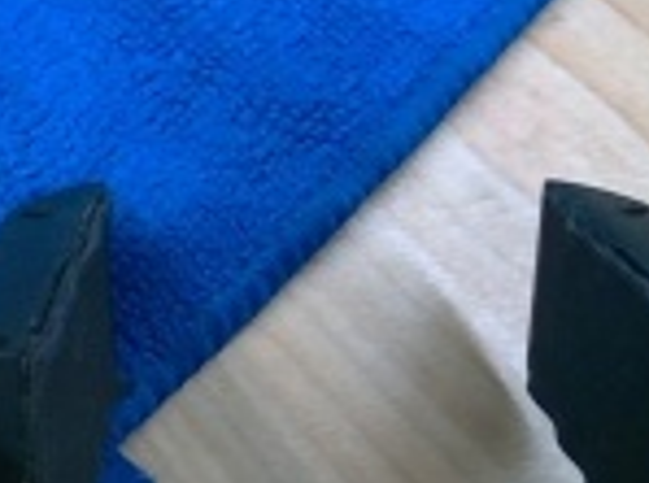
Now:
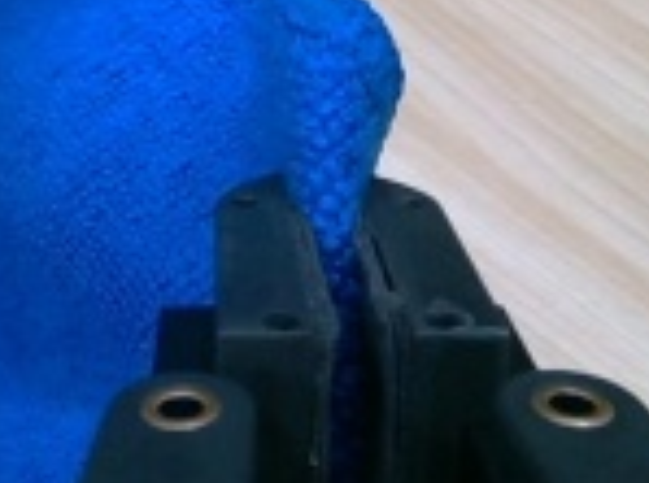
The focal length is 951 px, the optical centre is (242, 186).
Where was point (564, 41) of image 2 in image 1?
out of view
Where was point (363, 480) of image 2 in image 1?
on the gripper
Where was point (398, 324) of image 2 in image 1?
on the gripper
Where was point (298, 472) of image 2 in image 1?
on the gripper
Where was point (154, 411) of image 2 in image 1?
on the gripper
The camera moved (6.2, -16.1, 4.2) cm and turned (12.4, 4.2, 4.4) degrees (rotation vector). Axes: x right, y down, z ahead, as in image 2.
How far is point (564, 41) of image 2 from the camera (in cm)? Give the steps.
Same point in image 1: out of view, so can't triangulate
Depth ≈ 26.1 cm
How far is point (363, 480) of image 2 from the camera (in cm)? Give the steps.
Same point in image 1: it moves with the camera, so can't triangulate
Depth ≈ 8.6 cm
